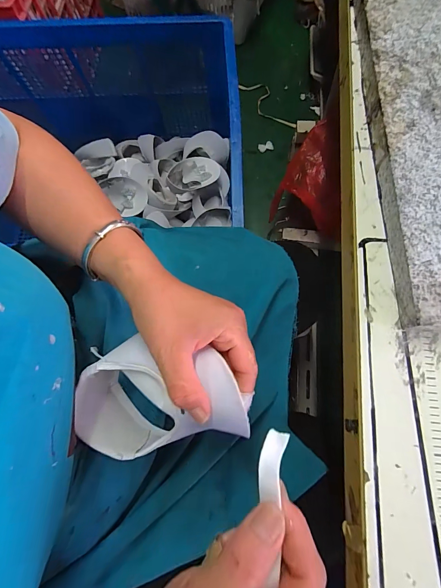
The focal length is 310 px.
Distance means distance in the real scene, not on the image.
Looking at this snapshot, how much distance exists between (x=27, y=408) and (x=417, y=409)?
25.4 cm

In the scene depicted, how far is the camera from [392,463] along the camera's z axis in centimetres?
21.5

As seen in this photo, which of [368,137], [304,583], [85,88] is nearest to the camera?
[304,583]

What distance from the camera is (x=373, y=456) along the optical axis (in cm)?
21.7

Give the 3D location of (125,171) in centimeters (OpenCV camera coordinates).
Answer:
(-27.5, -36.9, 89.8)

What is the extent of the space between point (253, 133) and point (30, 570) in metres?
1.241

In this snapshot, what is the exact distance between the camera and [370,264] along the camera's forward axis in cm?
24.8

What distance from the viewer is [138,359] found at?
25.6 centimetres

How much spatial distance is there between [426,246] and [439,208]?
0.037 metres

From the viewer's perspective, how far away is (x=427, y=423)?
0.219 metres

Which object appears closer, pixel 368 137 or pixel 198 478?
pixel 368 137

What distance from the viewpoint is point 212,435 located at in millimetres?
382

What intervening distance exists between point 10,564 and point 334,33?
1.405m

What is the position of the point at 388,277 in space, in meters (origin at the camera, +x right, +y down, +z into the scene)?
(0.140, -0.016, 0.244)

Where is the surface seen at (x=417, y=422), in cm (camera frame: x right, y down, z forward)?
(14.1, 8.9, 22.0)

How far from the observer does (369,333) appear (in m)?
0.235

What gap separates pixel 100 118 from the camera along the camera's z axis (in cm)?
90.8

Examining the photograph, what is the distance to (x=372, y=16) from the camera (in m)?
0.279

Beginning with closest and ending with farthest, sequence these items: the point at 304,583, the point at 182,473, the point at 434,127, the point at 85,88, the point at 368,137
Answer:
the point at 304,583, the point at 434,127, the point at 368,137, the point at 182,473, the point at 85,88

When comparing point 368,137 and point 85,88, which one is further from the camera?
point 85,88

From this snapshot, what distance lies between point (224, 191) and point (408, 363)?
0.830 metres

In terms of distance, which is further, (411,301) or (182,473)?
(182,473)

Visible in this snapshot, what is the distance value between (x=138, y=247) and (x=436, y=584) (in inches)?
11.77
